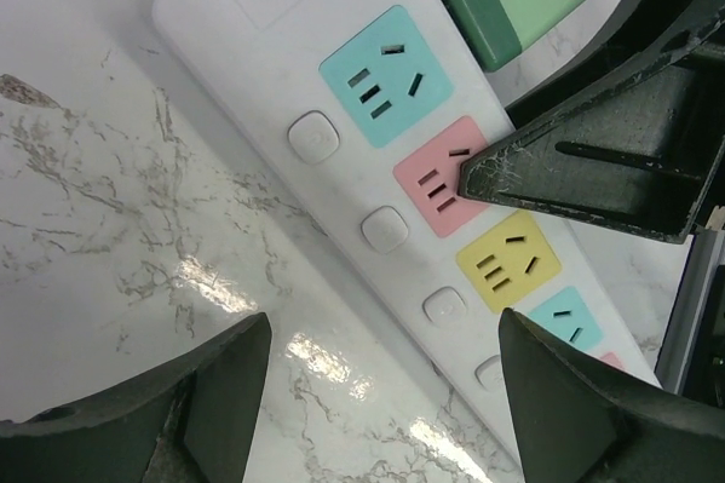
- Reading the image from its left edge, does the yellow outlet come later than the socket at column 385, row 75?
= yes
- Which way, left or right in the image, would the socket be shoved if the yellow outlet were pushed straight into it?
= left
